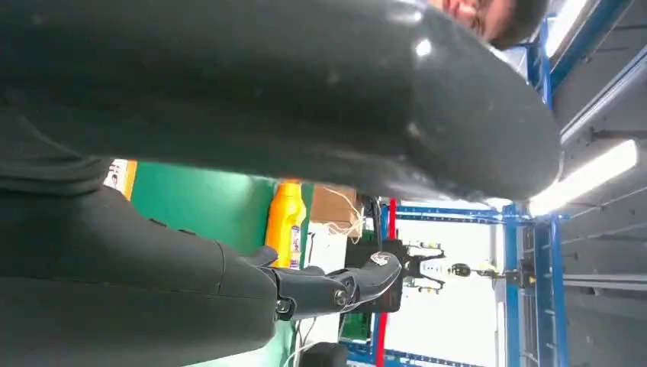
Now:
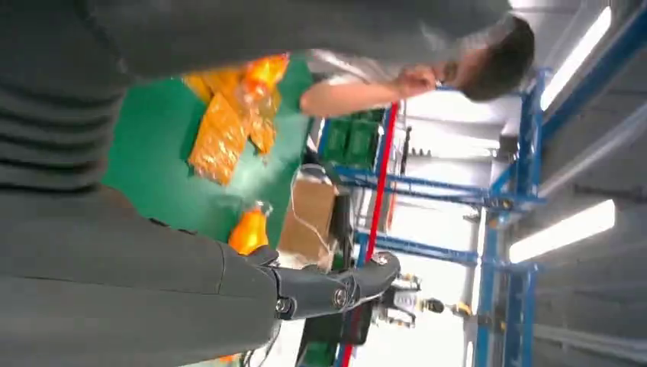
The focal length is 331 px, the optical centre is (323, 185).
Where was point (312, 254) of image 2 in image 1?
[344, 221]
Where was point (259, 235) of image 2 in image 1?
[297, 203]
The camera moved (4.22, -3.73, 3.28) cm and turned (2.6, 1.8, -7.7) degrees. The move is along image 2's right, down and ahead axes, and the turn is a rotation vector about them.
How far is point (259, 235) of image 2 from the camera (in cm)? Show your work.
Match in image 1: (297, 203)
Lens distortion: small
Without the rotation = (297, 203) rotated by (-2.6, -1.8, 7.7) degrees = (283, 214)
Shift in x = 283 − 259 = 24 px
Pixels from centre = 283 − 323 = -40 px
Depth = (focal length × move right − pixels from centre × move ahead) ÷ shift = (331 × 4.22 − (-40) × 3.28) ÷ 24 = (1396.82 − (-131.2)) ÷ 24 = 1528.02 ÷ 24 = 63.7 cm
